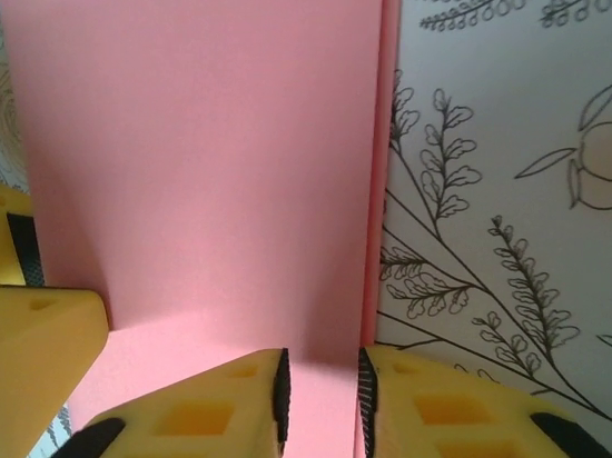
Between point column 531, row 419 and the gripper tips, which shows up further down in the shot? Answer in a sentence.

Point column 531, row 419 is further down in the shot.

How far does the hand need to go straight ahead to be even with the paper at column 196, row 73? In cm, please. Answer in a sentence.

For the fingertips to be even with the paper at column 196, row 73, the arm must advance 2.2 centimetres.

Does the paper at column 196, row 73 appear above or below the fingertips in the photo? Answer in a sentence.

In the photo, the paper at column 196, row 73 is above the fingertips.

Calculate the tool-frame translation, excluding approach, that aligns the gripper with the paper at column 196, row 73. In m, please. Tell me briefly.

Move the gripper 0.026 metres left and 0.058 metres up.

